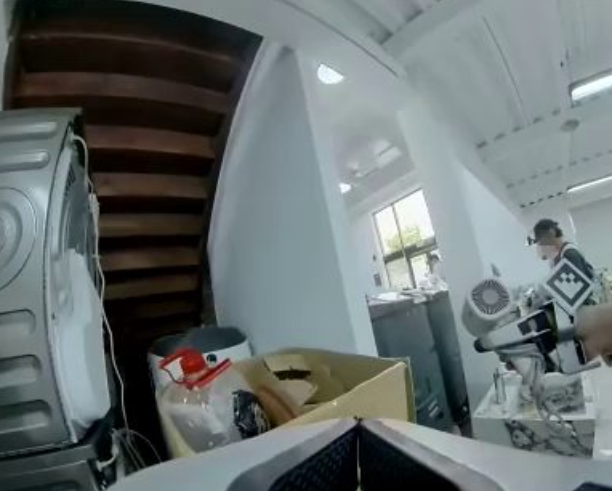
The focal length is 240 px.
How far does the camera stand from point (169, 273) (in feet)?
6.32

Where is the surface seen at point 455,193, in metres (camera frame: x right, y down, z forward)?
(0.857, -0.342, 1.265)

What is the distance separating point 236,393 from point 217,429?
9.7cm

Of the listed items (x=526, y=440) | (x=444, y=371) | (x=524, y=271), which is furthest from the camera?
(x=524, y=271)

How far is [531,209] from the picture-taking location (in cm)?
407.4

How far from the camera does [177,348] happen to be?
108.2 cm

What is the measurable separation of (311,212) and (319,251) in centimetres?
16.1

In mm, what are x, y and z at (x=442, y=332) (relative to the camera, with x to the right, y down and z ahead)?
(840, 521, 1260)

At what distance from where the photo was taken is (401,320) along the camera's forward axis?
1.05 m

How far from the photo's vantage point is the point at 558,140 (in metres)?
2.15

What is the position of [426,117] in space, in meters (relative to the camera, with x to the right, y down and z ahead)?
(0.752, -0.881, 1.439)

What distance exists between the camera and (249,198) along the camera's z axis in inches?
59.26

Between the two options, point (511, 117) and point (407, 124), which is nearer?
point (407, 124)

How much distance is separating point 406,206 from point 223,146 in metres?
3.79

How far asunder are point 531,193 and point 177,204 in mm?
5536

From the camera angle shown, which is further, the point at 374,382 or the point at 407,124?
the point at 407,124

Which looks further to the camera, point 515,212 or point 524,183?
point 515,212

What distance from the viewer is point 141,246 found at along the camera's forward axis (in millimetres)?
1690

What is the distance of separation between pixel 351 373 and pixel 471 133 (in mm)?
2849

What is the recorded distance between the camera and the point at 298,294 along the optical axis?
104.0 cm

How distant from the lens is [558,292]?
0.705 feet

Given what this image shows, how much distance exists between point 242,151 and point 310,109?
2.382 ft

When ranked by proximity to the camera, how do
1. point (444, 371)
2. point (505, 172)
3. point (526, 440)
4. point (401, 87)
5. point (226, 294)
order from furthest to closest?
point (505, 172) → point (226, 294) → point (401, 87) → point (444, 371) → point (526, 440)
